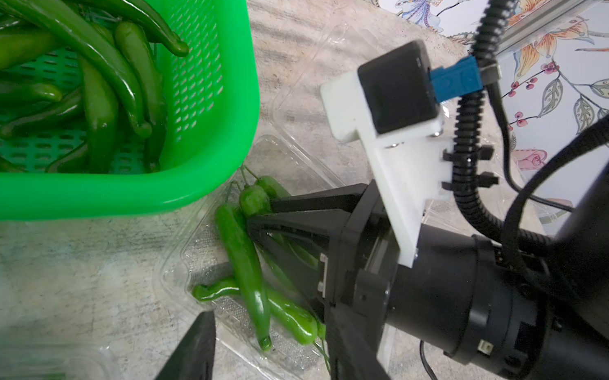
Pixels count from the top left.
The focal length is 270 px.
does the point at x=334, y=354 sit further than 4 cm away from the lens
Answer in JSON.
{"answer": true}
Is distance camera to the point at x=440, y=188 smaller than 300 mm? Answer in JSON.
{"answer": true}
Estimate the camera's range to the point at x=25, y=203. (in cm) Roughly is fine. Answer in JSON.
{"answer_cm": 8}
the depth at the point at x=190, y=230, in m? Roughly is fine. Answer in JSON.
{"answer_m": 0.20}
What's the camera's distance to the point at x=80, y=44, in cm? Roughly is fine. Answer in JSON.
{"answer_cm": 13}
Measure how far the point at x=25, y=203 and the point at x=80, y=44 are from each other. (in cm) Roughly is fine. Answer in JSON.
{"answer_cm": 10}
